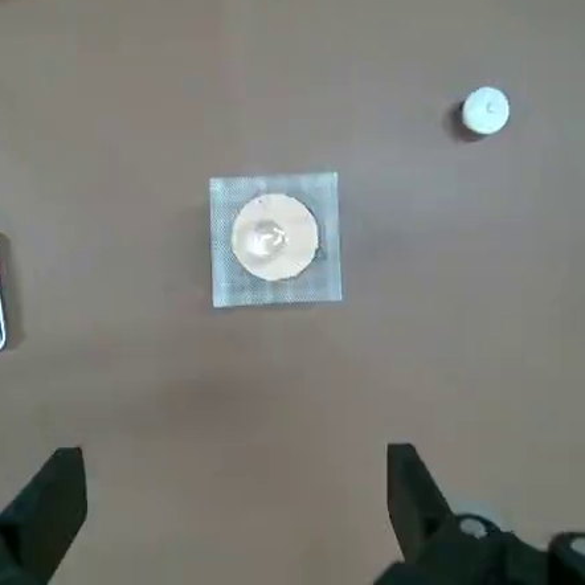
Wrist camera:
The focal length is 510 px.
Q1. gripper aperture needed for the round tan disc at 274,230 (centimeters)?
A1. Around 8.3 cm.

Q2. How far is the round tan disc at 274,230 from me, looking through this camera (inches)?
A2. Around 19.5 in.

